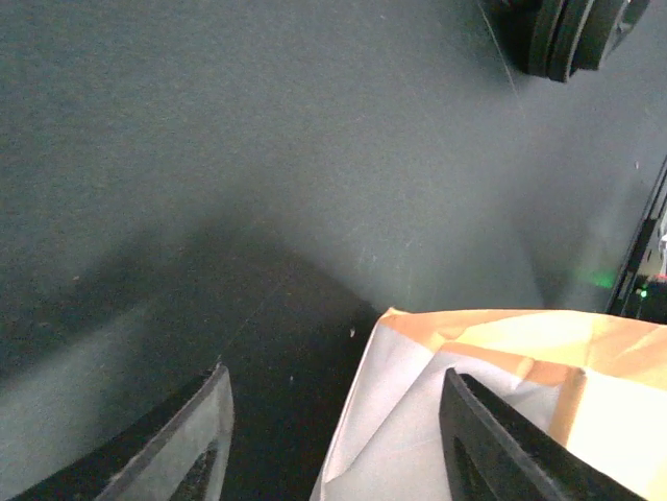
Question: I'd like to know the distance between the surface at (100,266) and the surface at (6,438). Roughly is fine. Reply in plain English.
Answer: About 45 mm, straight-line.

Question: Tell me the distance between the surface at (30,473) and the surface at (35,365). Roughly is fine. Reply in plain English.
Answer: Straight line: 27 mm.

Question: what is distance between the surface at (375,132) and the surface at (304,437)
Roughly is fine. Reply in plain English.
Answer: ~122 mm

Question: Please report the distance between the lens and the surface at (375,132). Roughly is fine. Reply in plain English.
Answer: Estimated at 162 mm.

